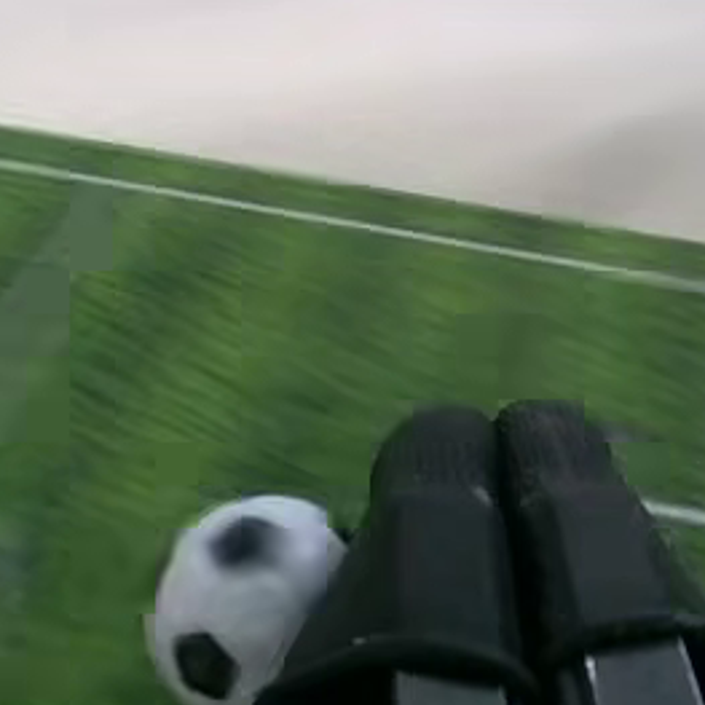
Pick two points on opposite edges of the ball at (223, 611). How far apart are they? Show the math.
True span ≈ 2.2 cm
Endpoints: (177, 696), (287, 499)
Span in the image = sqrt((287 - 177)^2 + (696 - 499)^2) = 226 px
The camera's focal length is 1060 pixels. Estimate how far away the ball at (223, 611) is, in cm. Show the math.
Distance from the camera = focal length * true span / span in the image = 1060 * 2.2 / 226 = 10.3 cm
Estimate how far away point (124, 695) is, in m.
0.117
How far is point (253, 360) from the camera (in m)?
0.162
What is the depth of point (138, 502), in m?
0.139
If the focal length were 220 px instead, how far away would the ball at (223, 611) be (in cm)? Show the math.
Distance from the camera = focal length * true span / span in the image = 220 * 2.2 / 226 = 2.1 cm
